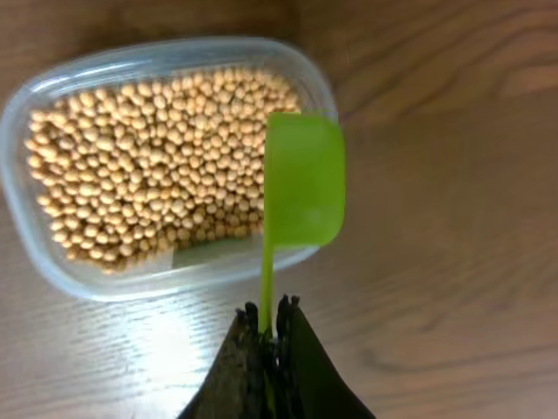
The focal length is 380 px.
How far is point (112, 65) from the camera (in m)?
0.17
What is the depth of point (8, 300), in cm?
25.5
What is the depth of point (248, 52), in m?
0.18
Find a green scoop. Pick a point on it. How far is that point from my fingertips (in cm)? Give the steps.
Where the fingertips would meet: pixel (259, 346), depth ≈ 9.5 cm
Green scoop: pixel (301, 180), depth ≈ 10.7 cm
Ahead = object depth - fingertip depth = 10.7 - 9.5 = 1.2 cm
Right of the fingertips ≈ 1.2 cm
Down from the fingertips ≈ -4.2 cm
Straight-line distance = √(ahead² + right² + down²) = √(1.2² + 1.2² + (-4.2)²) = 4.5 cm
